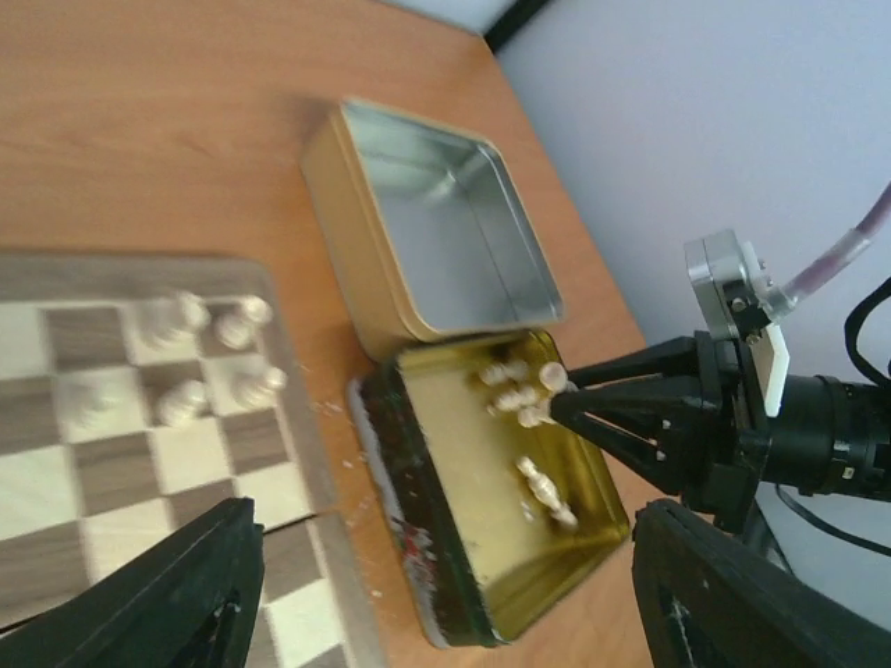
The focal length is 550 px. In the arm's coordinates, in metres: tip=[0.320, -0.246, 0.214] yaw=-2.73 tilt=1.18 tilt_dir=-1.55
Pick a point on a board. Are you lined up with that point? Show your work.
Board: at (93, 493)
Spot straight below the gripper: (120, 625)
Error right in the picture ≈ -0.030 m
Error up in the picture ≈ 0.042 m
Picture right, in the arm's axes = (cos(yaw), sin(yaw)) = (cos(-2.73), sin(-2.73)) = (-0.916, -0.400)
Picture up, in the arm's axes = (-sin(yaw), cos(yaw)) = (0.400, -0.916)
Move = error right × picture right + error up × picture up = -0.030 × (-0.916, -0.400) + 0.042 × (0.400, -0.916) = (0.044, -0.026) m
New position = tip + move = (0.320, -0.246) + (0.044, -0.026) = (0.364, -0.272) m
Length of the move = √(0.044² + (-0.026)²) = 0.051 m
Lined up (within 0.02 m)? 0.051 ≥ 0.02, so no
